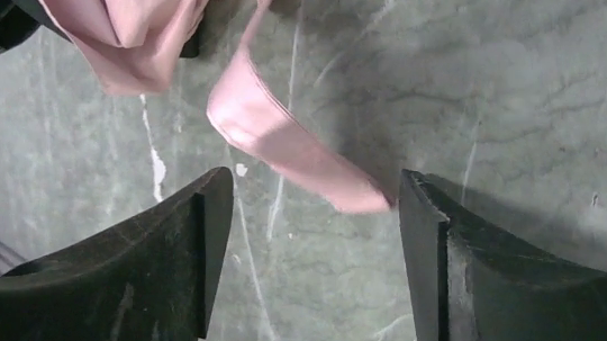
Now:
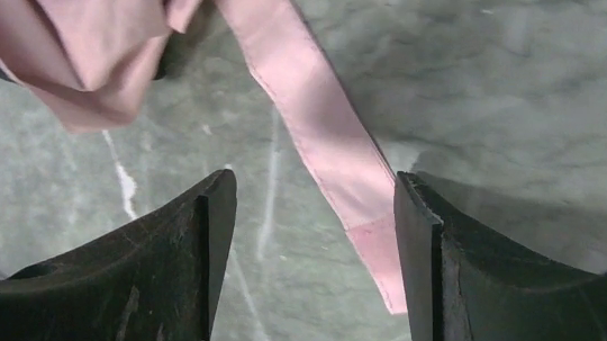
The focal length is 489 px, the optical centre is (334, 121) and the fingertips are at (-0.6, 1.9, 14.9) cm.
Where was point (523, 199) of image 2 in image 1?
[519, 151]
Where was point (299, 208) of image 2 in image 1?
[307, 181]
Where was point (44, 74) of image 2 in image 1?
[85, 29]
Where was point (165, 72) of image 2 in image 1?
[199, 51]
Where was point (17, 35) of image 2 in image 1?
out of view
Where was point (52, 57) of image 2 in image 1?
[94, 12]
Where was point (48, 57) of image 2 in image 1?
[91, 12]
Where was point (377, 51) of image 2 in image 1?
[383, 8]
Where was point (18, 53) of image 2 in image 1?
[65, 6]
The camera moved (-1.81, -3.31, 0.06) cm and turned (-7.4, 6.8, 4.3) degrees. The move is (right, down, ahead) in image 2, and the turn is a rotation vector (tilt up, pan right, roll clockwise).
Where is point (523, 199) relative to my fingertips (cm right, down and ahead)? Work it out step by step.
Match in image 1: (519, 151)
Lens distortion: small
With the camera's turn undone = (519, 151) rotated by (7.4, -6.8, -4.3) degrees = (455, 76)
Disparity in y = 76 - 199 = -123 px
Pixels from centre = 76 - 121 = -45 px
Depth = (focal length * move down - pixels from centre * move ahead) / disparity = (489 * (-3.31) - (-45) * 0.06) / (-123) = (-1618.59 - (-2.7)) / (-123) = -1615.89 / (-123) = 13.1 cm
Right of the camera = (x - centre x) * depth / focal length = (523 - 334) * 13.1 / 489 = 5.1 cm
Down from the camera = (y - centre y) * depth / focal length = (199 - 121) * 13.1 / 489 = 2.1 cm
Offset = (right, down, depth) - fingertips = (5.1, 2.1, 13.1) - (-0.6, 1.9, 14.9) = (5.7, 0.2, -1.8) cm
Would closing now pinch that exact spot? no
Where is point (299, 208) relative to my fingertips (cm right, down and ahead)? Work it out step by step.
Match in image 1: (307, 181)
Lens distortion: small
With the camera's turn undone = (307, 181) rotated by (7.4, -6.8, -4.3) degrees = (251, 122)
Disparity in y = 122 - 208 = -86 px
Pixels from centre = 122 - 121 = 1 px
Depth = (focal length * move down - pixels from centre * move ahead) / disparity = (489 * (-3.31) - 1 * 0.06) / (-86) = (-1618.59 - 0.06) / (-86) = -1618.65 / (-86) = 18.8 cm
Right of the camera = (x - centre x) * depth / focal length = (299 - 334) * 18.8 / 489 = -1.3 cm
Down from the camera = (y - centre y) * depth / focal length = (208 - 121) * 18.8 / 489 = 3.3 cm
Offset = (right, down, depth) - fingertips = (-1.3, 3.3, 18.8) - (-0.6, 1.9, 14.9) = (-0.7, 1.4, 3.9) cm
Would closing now pinch that exact spot? no
